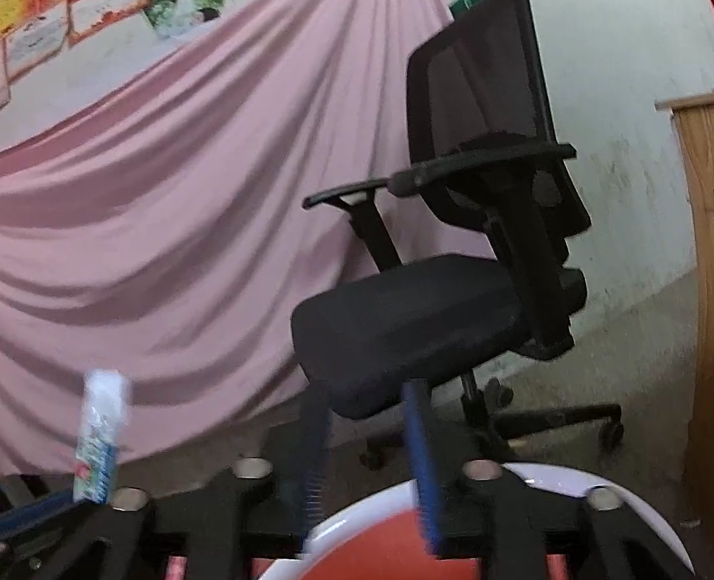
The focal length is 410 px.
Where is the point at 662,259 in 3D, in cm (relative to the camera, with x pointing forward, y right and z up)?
(130.6, 122.2, 11.7)

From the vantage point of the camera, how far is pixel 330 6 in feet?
3.029

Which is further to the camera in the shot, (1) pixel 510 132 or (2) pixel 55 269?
(2) pixel 55 269

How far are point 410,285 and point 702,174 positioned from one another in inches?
20.90

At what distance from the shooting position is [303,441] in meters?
0.091

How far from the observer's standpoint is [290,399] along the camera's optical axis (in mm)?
1080

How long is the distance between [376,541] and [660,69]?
189.0 cm

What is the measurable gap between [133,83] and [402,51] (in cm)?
72.3

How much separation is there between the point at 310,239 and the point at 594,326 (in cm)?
103.3

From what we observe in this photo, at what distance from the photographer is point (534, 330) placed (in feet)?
1.512

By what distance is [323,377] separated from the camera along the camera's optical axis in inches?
20.01

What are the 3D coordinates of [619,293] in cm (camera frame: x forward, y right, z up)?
(128.6, 96.2, -1.4)

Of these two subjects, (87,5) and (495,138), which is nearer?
(495,138)

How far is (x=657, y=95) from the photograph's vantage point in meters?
1.179

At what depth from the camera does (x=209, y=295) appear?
0.982 m

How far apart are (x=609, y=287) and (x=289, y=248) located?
110.6 cm

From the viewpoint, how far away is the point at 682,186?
126.8cm

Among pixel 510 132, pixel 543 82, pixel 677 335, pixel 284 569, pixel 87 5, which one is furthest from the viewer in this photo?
pixel 677 335

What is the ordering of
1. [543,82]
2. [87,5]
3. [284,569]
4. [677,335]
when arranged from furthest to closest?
[677,335]
[87,5]
[543,82]
[284,569]

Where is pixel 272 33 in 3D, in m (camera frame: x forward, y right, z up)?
(0.907, -0.223, 0.671)

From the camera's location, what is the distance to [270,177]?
3.196 ft

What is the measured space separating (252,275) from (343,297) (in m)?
0.322

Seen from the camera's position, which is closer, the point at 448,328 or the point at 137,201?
the point at 448,328
